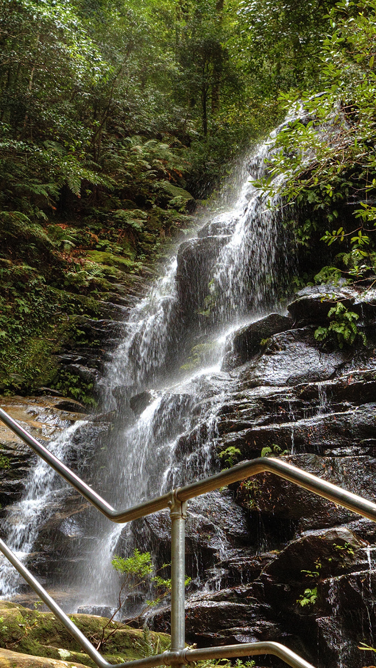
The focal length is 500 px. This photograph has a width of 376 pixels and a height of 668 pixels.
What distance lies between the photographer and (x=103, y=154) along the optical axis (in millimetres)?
17156

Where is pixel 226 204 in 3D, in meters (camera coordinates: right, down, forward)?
(1.30, -4.32, 16.55)

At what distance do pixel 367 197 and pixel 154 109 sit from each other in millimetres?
11370

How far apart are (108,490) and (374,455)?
4509 mm

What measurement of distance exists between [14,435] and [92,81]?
9261 millimetres

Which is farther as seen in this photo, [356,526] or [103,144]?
[103,144]

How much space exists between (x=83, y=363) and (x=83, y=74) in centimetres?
723

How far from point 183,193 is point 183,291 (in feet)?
20.5

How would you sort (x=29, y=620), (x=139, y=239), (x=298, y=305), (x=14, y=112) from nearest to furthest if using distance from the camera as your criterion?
1. (x=29, y=620)
2. (x=298, y=305)
3. (x=14, y=112)
4. (x=139, y=239)

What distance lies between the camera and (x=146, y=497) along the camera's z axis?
744 centimetres

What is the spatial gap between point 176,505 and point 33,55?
43.9ft

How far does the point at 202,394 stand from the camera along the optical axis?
8.46 m

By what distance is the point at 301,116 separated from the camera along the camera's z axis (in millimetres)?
11258

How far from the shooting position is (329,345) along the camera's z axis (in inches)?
307

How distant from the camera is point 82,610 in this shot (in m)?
5.61

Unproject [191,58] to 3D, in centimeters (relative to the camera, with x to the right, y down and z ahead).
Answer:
(13, -1053, 1892)

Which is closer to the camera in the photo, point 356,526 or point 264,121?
point 356,526

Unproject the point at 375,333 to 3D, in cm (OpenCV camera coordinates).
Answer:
(295, -1, 782)

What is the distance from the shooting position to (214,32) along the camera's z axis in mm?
18594

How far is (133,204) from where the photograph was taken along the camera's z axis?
17.2m

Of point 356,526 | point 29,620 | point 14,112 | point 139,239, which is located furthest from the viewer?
point 139,239

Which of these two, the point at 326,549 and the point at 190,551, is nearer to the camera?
the point at 326,549

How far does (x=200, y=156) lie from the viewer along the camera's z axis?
18.4 m
